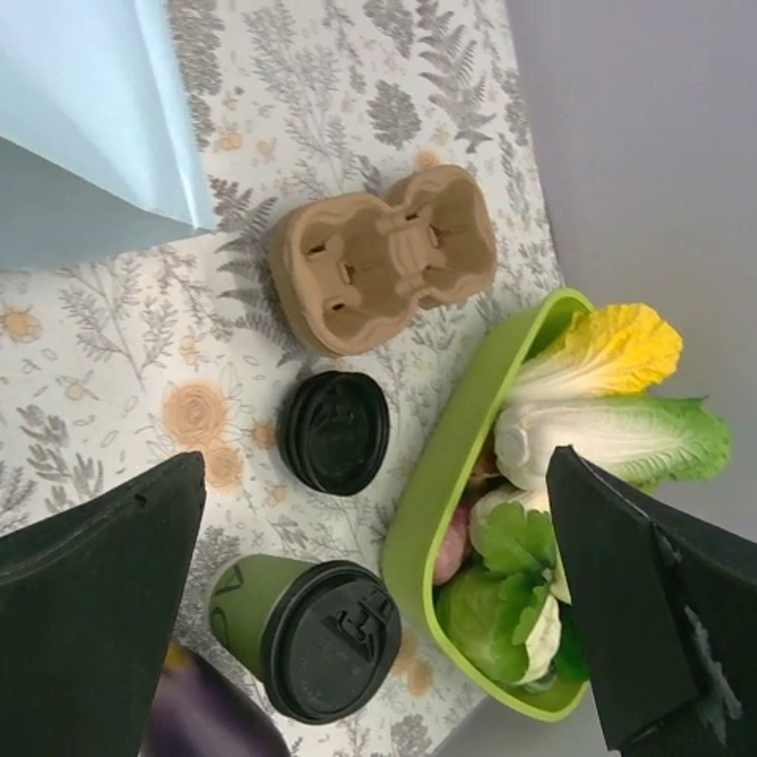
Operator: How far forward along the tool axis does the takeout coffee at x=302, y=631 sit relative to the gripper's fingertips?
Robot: 2.9cm.
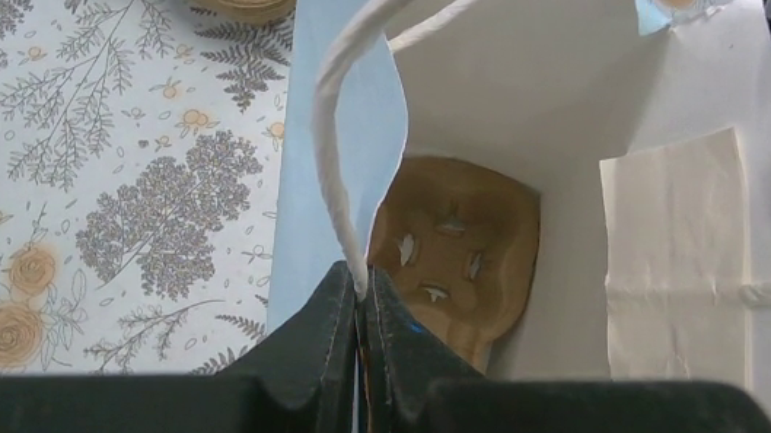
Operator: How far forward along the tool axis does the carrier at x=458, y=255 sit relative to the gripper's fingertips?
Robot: 10.8cm.
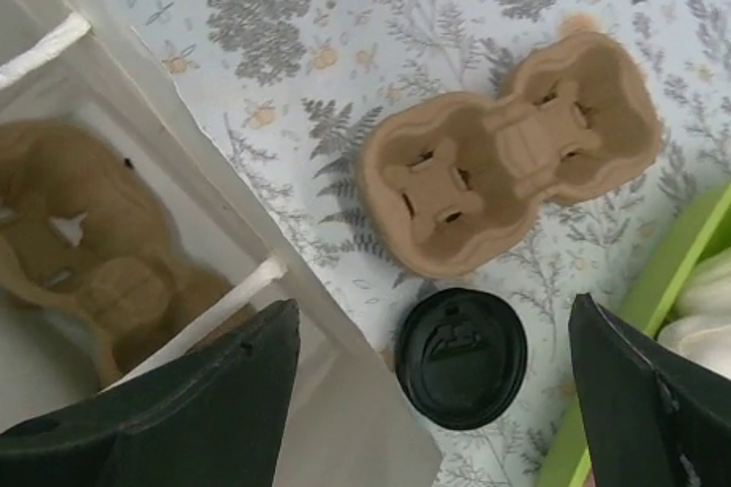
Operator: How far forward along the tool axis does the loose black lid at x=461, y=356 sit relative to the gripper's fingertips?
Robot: 12.6cm.
